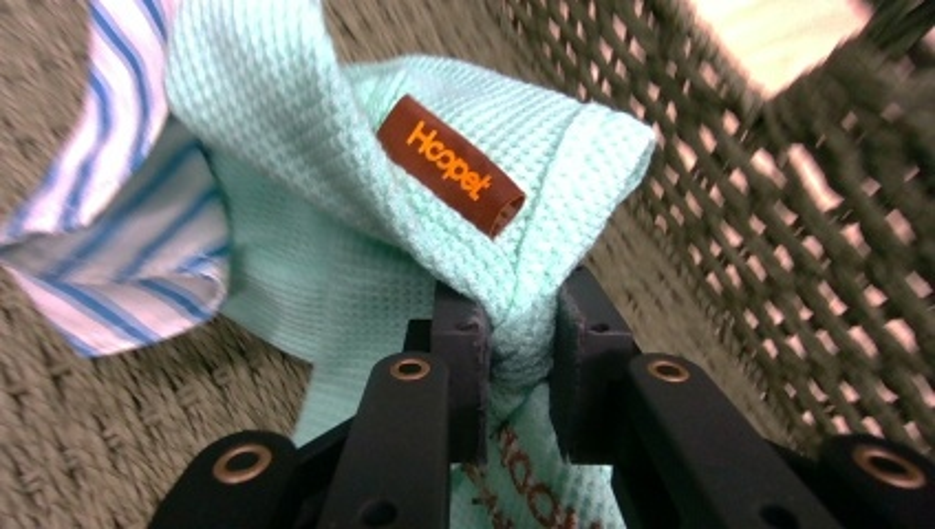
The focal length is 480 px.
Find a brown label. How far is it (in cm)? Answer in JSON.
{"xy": [426, 148], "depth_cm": 9.2}
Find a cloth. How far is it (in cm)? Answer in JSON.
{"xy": [325, 281], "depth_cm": 12.7}
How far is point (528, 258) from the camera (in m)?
0.09
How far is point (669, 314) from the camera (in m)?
0.18
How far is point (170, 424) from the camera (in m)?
0.14
